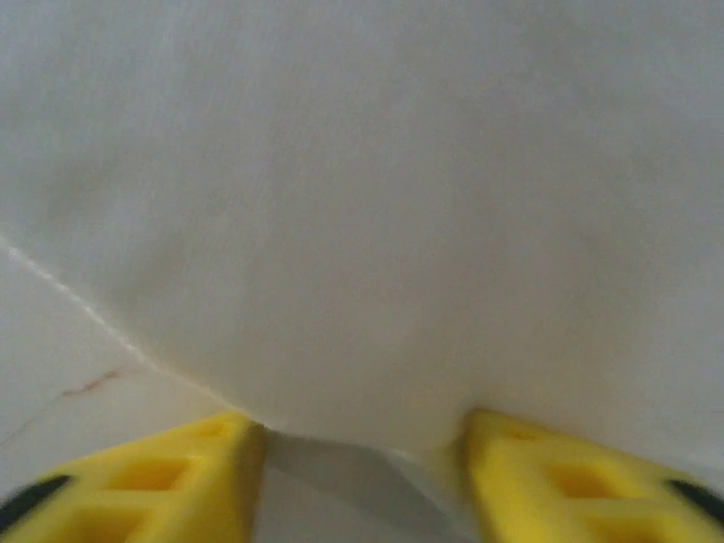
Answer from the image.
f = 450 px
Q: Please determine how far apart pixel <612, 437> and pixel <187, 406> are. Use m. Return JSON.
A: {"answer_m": 0.087}
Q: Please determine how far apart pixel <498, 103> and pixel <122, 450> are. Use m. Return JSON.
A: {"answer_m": 0.086}
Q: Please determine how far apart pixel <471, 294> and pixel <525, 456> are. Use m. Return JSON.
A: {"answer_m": 0.028}
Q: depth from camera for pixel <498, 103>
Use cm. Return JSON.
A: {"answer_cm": 7.7}
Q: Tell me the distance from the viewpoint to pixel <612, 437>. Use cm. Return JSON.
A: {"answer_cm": 9.1}
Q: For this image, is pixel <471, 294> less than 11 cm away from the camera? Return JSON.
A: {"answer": true}
